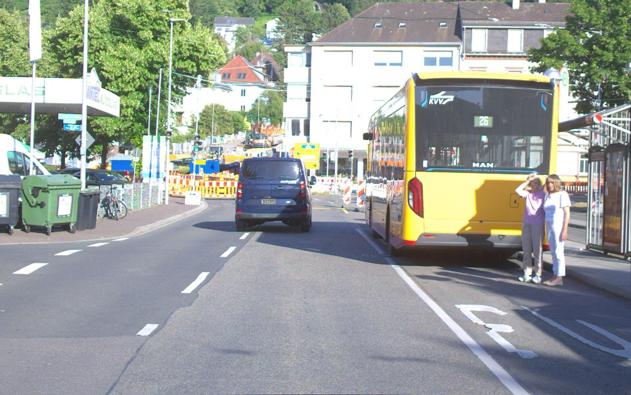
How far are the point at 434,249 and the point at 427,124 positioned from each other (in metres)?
2.09

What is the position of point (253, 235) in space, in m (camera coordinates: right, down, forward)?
(-1.49, 1.03, 27.79)

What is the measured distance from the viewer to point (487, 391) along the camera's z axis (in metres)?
8.20

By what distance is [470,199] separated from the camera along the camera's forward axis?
60.2ft

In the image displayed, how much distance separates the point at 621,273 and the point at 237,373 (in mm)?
9951

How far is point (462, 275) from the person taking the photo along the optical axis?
59.0 ft

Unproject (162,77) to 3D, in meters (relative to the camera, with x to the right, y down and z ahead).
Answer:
(-8.15, -6.25, 60.98)

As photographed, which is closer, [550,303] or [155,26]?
[550,303]

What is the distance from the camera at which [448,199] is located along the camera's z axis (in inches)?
722

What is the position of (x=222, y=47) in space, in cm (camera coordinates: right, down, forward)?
(-495, -786, 6115)

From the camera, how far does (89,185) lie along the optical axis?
28.5m

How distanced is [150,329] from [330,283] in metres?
5.38

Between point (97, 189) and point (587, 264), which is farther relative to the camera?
point (97, 189)

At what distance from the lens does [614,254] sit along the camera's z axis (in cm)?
2123

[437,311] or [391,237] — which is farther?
[391,237]

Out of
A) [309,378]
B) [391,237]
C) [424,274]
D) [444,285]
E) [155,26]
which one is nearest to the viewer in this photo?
[309,378]

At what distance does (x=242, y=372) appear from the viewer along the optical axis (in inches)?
350

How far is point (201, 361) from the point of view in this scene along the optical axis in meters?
9.46

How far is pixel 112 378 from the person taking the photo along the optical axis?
28.1ft

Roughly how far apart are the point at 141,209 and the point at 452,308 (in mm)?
28518

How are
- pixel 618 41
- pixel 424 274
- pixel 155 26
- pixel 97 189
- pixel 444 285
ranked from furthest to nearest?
pixel 155 26
pixel 618 41
pixel 97 189
pixel 424 274
pixel 444 285

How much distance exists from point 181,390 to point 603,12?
177 ft

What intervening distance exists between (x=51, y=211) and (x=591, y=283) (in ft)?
50.1
